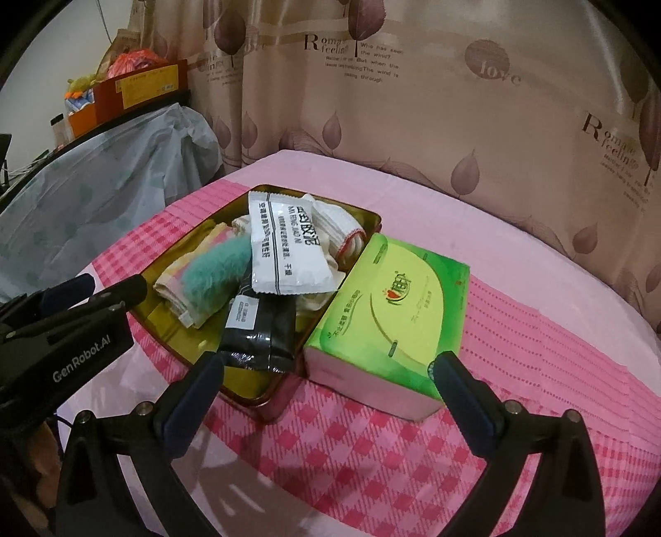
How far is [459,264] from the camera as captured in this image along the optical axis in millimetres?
204

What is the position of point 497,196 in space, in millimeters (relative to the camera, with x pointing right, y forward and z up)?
(305, 375, 149)

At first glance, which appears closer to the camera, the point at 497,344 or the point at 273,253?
the point at 273,253

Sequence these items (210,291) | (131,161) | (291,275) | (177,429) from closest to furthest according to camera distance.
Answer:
(177,429)
(291,275)
(210,291)
(131,161)

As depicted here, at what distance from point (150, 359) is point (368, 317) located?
0.661ft

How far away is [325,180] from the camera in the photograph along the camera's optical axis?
446mm

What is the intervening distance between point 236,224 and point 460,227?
32.7 centimetres

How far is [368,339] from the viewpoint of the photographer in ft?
0.488

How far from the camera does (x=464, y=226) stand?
36.4cm

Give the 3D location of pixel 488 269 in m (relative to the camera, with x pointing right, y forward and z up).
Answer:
(0.214, 0.297, 0.012)

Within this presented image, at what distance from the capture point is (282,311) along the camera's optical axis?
0.166m

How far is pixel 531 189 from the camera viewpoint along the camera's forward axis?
0.326 meters

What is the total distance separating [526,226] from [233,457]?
0.542 meters

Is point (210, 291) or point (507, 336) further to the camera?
point (507, 336)

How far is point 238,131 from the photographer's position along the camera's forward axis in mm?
533

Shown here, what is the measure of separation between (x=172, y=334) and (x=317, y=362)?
0.499ft

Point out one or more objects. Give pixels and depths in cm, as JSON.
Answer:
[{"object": "gold tin", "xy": [374, 217], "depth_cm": 27.6}]

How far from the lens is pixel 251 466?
139mm
